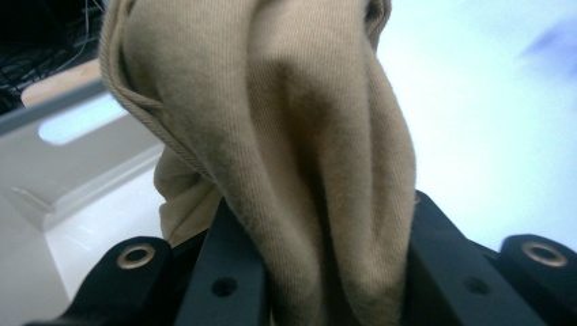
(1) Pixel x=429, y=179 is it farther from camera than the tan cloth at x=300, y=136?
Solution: yes
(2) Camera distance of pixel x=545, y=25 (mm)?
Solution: 455 mm from the camera.
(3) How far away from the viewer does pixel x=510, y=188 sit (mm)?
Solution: About 281 mm from the camera.
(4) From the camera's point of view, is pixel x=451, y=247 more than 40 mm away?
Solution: yes
